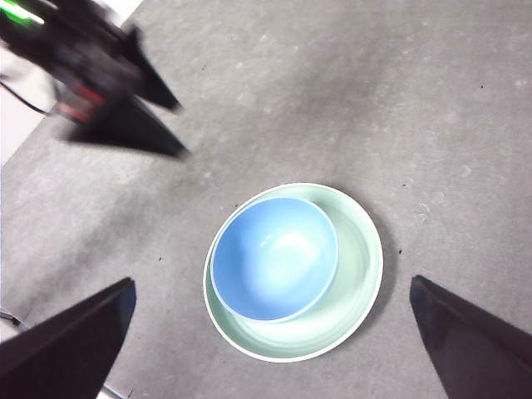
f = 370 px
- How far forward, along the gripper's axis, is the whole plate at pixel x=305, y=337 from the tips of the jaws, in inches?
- Roughly 7.9 inches
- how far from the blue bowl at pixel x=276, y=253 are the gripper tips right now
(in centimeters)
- Roughly 32.0 centimeters
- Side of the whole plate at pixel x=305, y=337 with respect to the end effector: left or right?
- Right
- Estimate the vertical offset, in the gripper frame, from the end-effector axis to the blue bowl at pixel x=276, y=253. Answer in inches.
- Down: 5.8 inches
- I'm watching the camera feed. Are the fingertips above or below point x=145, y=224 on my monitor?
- Below
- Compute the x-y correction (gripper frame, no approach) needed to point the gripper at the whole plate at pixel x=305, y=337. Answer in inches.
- Right: 1.3 inches; down: 7.8 inches
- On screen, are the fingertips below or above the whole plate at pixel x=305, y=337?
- Above
